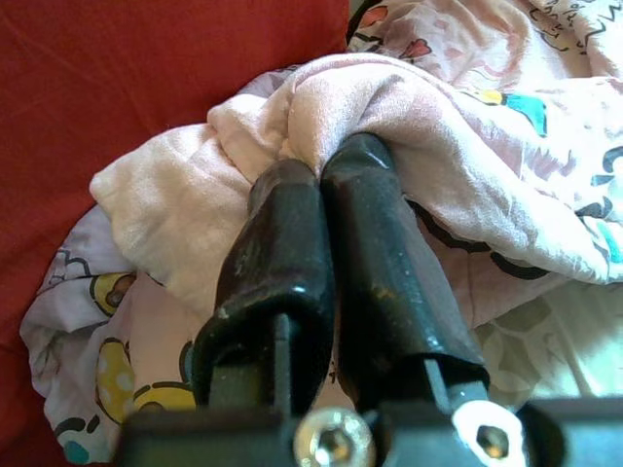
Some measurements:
Question: What's farther from the viewpoint: the surface at (x=560, y=310) or the surface at (x=27, y=389)?
Answer: The surface at (x=27, y=389), it's more distant.

Question: Distance of the surface at (x=526, y=326) from the lens?
Answer: Depth: 30.6cm.

Question: Depth of the surface at (x=96, y=66) from the viewer?
Answer: That's 29.1cm.

Question: How far away from the viewer does the surface at (x=110, y=29) sit?
Answer: 28.1cm.

Question: Estimate depth: the surface at (x=260, y=50).
Answer: 45.9cm from the camera.

Question: Find the distance between the surface at (x=329, y=29) and the camera.
Answer: Somewhere near 57.9cm.

Question: What is the direct line distance between the surface at (x=560, y=310) and the surface at (x=96, y=66)?
Answer: roughly 40.6cm

